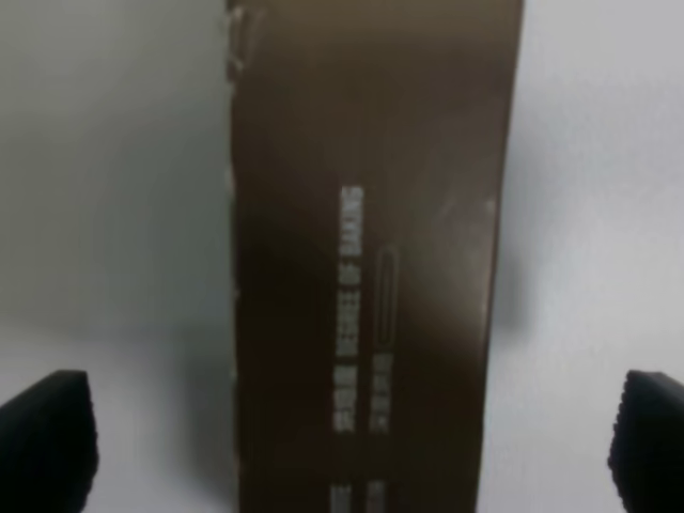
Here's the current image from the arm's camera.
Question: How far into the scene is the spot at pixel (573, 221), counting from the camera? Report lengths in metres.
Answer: 0.144m

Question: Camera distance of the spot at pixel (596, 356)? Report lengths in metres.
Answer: 0.152m

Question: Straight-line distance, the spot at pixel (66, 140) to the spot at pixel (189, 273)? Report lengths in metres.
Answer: 0.038m

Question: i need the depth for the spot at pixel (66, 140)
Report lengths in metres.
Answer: 0.139m

